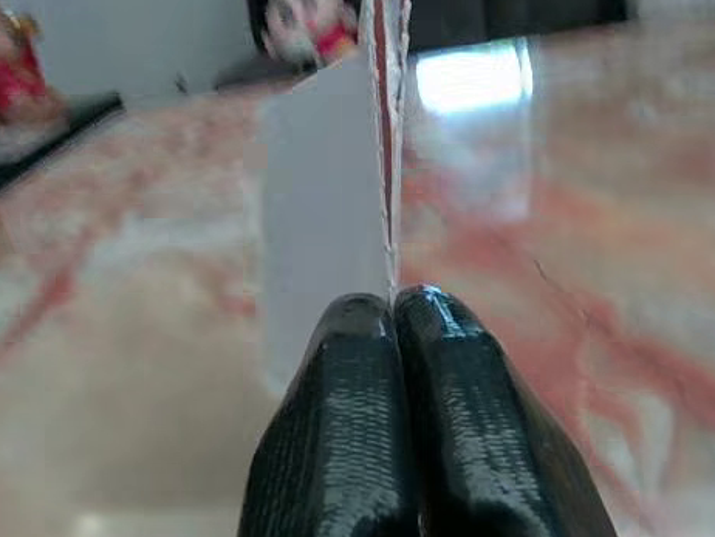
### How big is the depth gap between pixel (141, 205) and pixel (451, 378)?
I'd say 0.40 metres.

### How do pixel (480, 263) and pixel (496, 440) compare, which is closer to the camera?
Pixel (496, 440) sits closer.

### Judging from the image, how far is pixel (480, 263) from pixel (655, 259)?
I get 0.08 metres.

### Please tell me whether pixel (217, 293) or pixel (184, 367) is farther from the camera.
Looks like pixel (217, 293).

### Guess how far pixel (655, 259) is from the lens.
0.29 metres or so.

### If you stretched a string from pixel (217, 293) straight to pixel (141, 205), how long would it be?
approx 0.18 metres

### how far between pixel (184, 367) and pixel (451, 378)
Looks like 0.22 metres.

